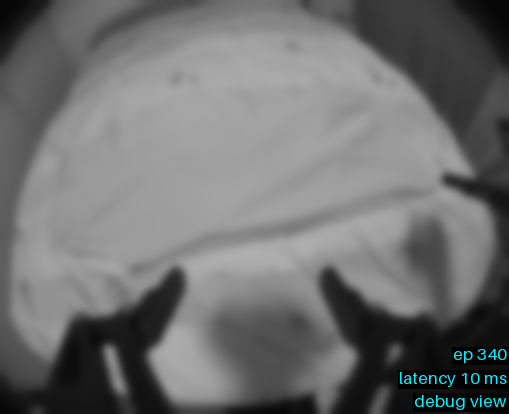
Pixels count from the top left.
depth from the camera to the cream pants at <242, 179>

314 mm

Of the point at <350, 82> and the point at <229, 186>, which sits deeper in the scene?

the point at <350, 82>

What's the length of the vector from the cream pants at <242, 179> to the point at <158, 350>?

309 mm

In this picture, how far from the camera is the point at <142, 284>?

282 mm

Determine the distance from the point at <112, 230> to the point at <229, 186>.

240 mm

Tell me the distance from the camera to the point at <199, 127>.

353 mm

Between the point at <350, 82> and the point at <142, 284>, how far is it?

652 mm

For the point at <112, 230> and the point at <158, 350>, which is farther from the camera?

the point at <112, 230>

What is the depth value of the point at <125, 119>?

380 mm

